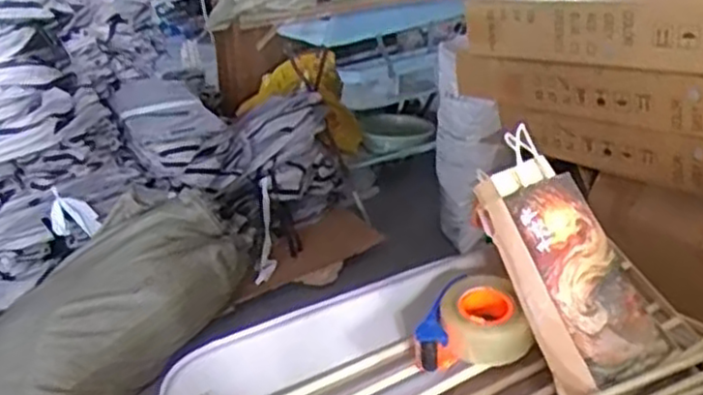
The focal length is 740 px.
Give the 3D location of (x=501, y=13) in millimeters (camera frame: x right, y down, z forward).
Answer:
(280, -345, 1391)

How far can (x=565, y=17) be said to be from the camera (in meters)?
1.306

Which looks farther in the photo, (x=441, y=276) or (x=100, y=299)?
(x=100, y=299)

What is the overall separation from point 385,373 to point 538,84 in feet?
2.404

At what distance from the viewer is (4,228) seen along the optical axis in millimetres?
2520

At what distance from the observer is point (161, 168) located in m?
2.621

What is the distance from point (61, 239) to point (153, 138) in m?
0.477

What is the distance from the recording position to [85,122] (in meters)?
2.496

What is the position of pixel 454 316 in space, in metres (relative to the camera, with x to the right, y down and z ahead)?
(0.144, 0.165, 1.025)

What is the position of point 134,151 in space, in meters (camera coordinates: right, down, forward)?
(-0.781, -0.166, 2.641)

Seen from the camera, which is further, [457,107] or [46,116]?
[457,107]

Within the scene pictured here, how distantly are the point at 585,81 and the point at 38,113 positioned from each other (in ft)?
6.000

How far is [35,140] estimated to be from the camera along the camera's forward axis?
253.5 cm

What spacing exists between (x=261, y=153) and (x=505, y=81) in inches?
52.24

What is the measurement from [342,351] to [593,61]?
689mm

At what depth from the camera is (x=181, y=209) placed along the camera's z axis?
7.804 feet

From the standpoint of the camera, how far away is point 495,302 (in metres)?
1.062

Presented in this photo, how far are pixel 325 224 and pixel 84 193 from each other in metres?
0.913

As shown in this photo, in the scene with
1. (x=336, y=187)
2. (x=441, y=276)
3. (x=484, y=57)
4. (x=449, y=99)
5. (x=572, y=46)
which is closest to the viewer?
(x=441, y=276)

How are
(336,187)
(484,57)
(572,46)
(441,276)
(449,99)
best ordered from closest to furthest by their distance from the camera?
(441,276)
(572,46)
(484,57)
(449,99)
(336,187)

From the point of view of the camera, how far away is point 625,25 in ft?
4.099

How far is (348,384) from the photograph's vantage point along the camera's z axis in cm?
102.4
